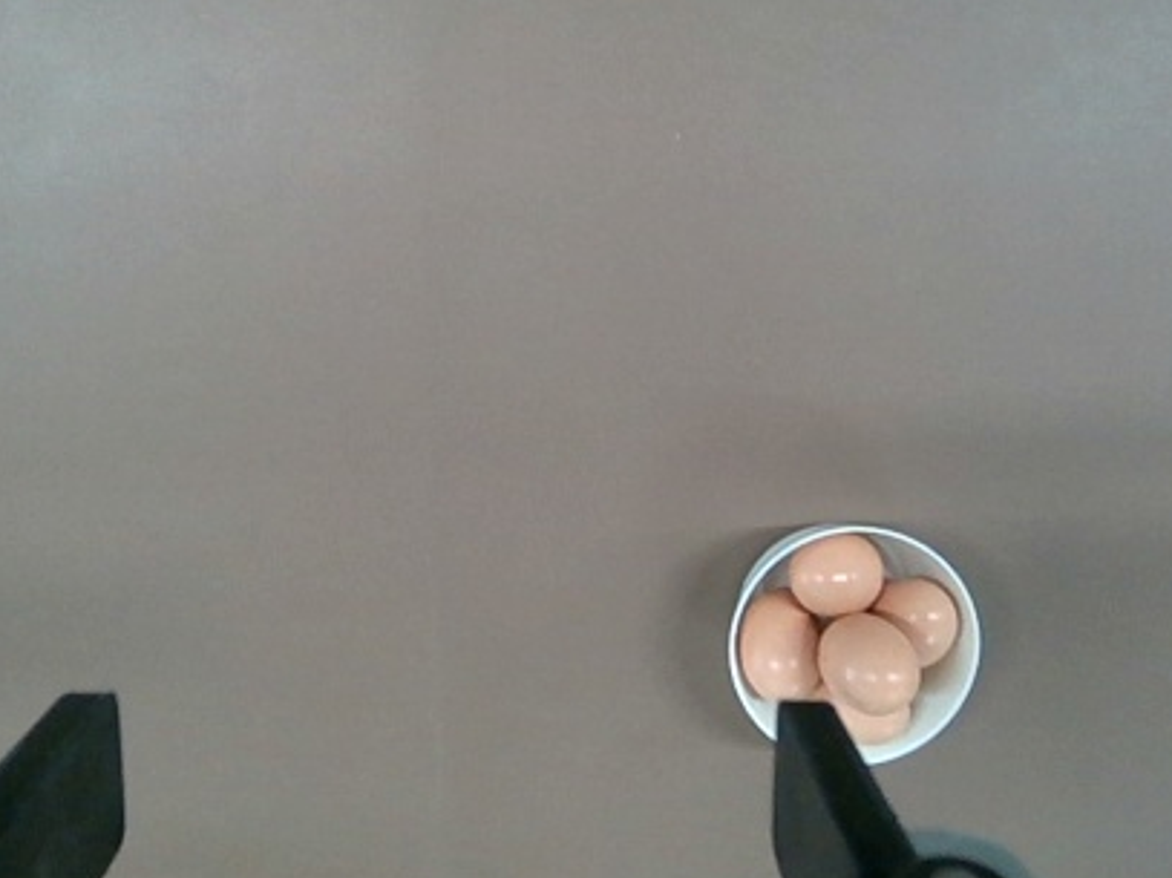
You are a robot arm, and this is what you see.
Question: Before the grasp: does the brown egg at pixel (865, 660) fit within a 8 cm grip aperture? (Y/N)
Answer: Y.

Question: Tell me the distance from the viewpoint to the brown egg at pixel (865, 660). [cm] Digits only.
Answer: 50.0

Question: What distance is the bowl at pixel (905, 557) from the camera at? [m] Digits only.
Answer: 0.547

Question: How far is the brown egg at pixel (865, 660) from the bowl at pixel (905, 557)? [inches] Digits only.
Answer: 2.7

